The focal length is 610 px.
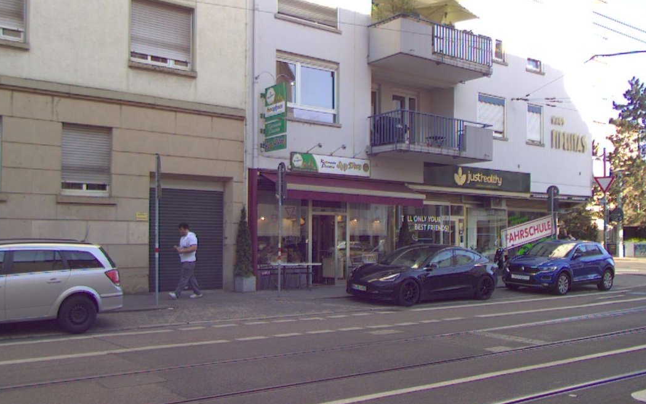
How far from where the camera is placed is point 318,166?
18.2 metres

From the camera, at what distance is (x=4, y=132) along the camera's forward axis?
12.7 m

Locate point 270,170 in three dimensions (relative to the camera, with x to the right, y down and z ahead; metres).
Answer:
(-1.53, -0.87, 17.26)

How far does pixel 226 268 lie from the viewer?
53.2 ft

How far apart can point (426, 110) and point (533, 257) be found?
5286 mm

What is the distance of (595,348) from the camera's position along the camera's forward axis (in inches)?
320

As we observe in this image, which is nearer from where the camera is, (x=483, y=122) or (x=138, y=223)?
(x=138, y=223)

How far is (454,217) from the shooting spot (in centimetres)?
2546

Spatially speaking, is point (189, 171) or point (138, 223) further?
point (189, 171)

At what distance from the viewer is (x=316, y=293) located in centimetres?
1539

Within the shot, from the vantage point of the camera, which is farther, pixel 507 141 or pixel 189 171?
pixel 507 141

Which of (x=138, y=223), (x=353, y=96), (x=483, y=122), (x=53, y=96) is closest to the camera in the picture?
(x=53, y=96)

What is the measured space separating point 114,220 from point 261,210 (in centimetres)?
463

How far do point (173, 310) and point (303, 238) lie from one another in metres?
8.80

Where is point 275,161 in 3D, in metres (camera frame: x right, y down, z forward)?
(-1.20, -0.97, 15.18)

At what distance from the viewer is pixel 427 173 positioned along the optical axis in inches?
835

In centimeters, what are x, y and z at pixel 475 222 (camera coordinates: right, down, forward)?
(626, 83, 2574)

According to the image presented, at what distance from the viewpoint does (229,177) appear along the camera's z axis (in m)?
16.4

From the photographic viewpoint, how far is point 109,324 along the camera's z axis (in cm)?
1034

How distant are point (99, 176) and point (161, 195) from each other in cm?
173

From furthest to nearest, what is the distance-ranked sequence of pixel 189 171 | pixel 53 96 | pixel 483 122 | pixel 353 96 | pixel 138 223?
pixel 483 122 > pixel 353 96 > pixel 189 171 > pixel 138 223 > pixel 53 96

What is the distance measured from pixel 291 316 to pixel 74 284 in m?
4.09

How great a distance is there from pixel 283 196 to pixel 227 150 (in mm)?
2783
